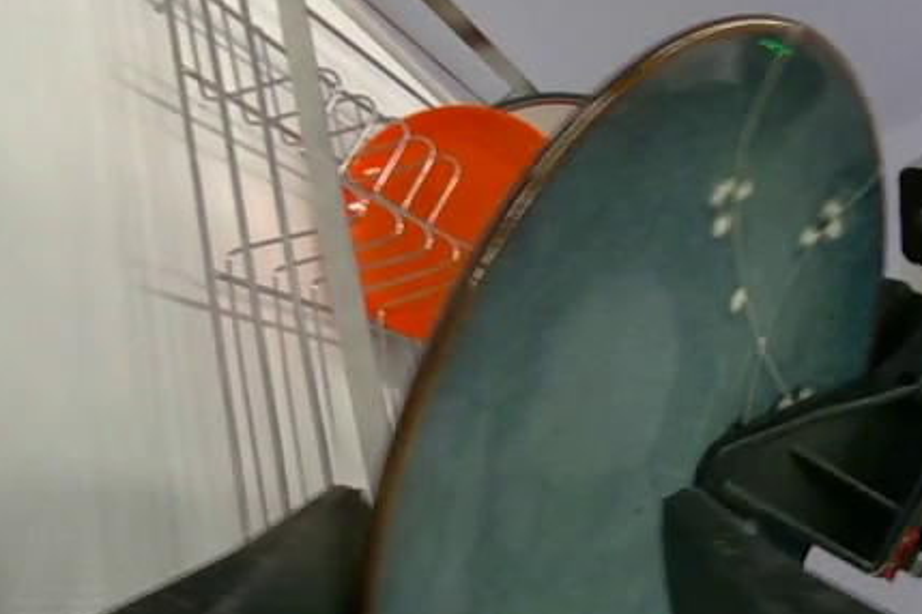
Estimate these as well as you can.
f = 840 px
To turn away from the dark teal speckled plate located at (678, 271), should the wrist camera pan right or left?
Left.
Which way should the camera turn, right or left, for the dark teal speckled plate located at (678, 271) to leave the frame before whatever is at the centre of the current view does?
Left.
